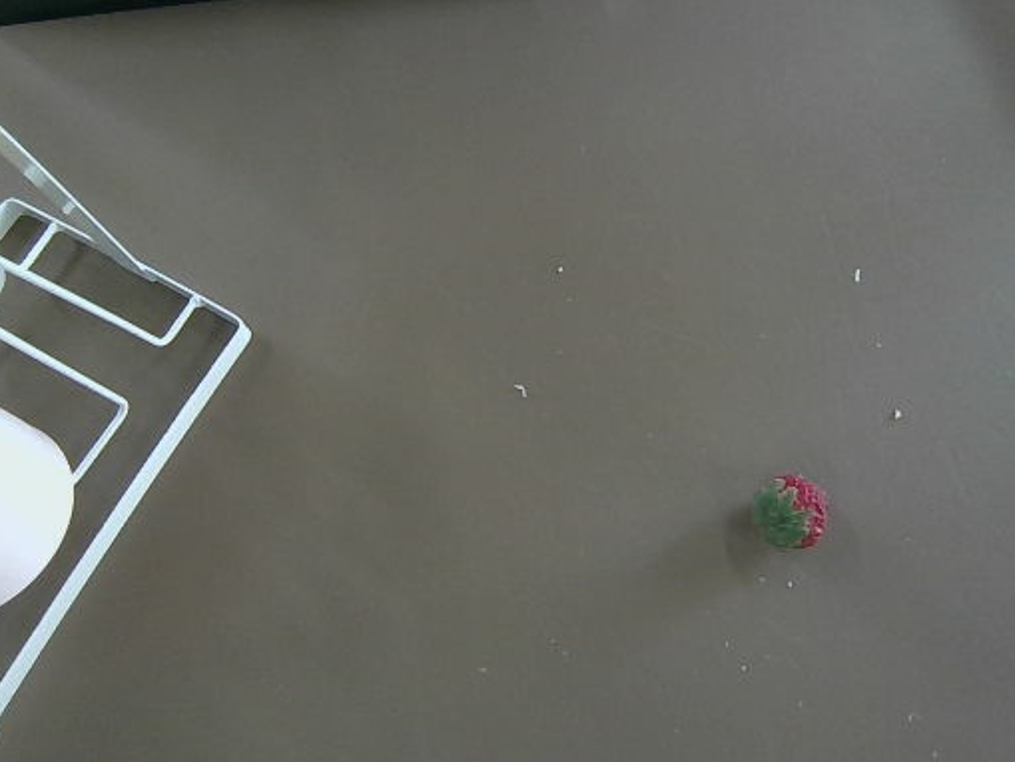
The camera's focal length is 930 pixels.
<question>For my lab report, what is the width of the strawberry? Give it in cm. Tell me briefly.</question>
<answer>About 3.0 cm.</answer>
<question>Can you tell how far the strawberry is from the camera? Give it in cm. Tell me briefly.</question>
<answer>39.3 cm or so.</answer>
